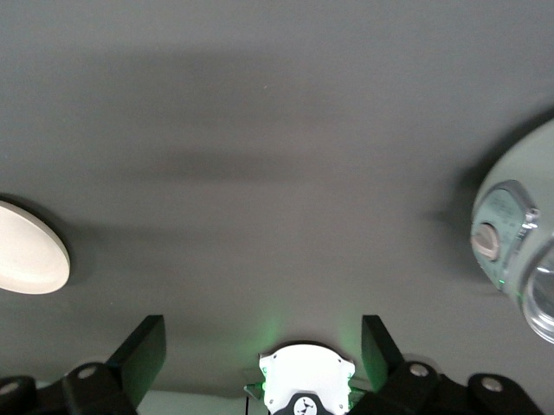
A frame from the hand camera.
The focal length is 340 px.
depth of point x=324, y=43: 32 centimeters
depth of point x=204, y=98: 37 centimeters
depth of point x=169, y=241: 50 centimeters
